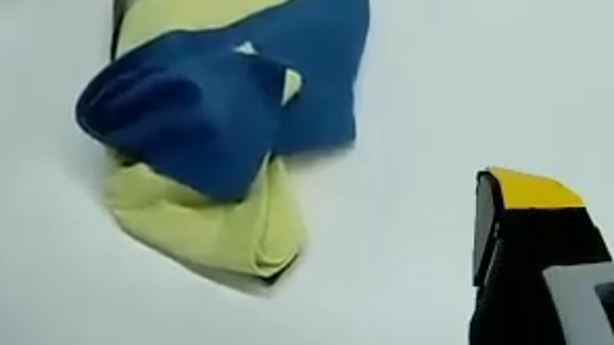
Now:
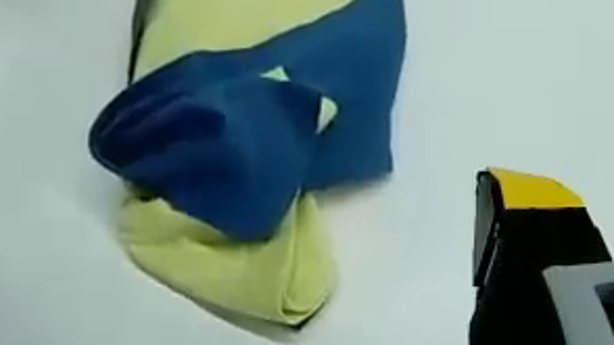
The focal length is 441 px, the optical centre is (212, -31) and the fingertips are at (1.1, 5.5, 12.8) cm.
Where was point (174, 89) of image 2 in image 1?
[153, 65]
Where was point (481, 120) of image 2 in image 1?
[445, 97]
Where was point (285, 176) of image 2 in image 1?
[255, 142]
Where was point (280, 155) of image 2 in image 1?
[251, 124]
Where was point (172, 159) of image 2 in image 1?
[152, 128]
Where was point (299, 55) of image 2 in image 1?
[269, 33]
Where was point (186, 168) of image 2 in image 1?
[165, 136]
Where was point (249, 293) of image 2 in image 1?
[224, 249]
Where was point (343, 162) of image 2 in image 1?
[309, 129]
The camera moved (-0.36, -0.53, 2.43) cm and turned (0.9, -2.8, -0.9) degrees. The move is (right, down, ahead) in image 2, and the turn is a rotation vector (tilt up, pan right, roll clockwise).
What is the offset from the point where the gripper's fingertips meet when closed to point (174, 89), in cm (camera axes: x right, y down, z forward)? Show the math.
Same point in image 1: (153, 65)
Lens distortion: too large to triangulate
Estimated depth ≈ 24.4 cm
Right of the camera ≈ -2.2 cm
Down from the camera ≈ 6.8 cm
From the fingertips = (right, down, depth) − fingertips = (-2.2, 6.8, 24.4) − (1.1, 5.5, 12.8) = (-3.3, 1.3, 11.6) cm
Between the fingers? no
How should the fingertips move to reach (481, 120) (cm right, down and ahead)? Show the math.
Same point in image 1: (445, 97)
Lens distortion: too large to triangulate
Estimated depth ≈ 24.1 cm
Right of the camera ≈ 17.8 cm
Down from the camera ≈ 10.0 cm
From the fingertips = (right, down, depth) − fingertips = (17.8, 10.0, 24.1) − (1.1, 5.5, 12.8) = (16.7, 4.5, 11.3) cm
Between the fingers? no
